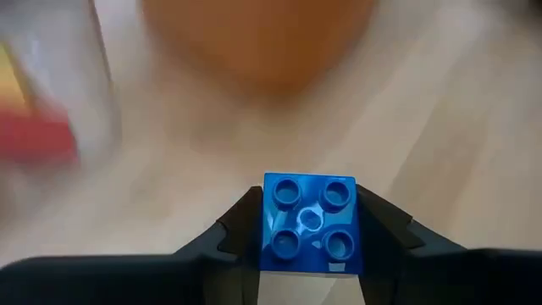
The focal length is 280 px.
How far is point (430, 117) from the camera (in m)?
0.227
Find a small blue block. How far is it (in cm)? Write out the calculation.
Location: (311, 244)
Endpoints: (310, 272), (314, 175)
Size in the image = √((314 - 310)² + (272 - 175)²) = 97 px
Physical size ≈ 3.0 cm
Distance from the camera = focal length × physical size / size in the image = 280 × 3.0 / 97 = 8.7 cm
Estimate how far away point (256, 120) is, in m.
0.186
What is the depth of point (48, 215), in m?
0.132
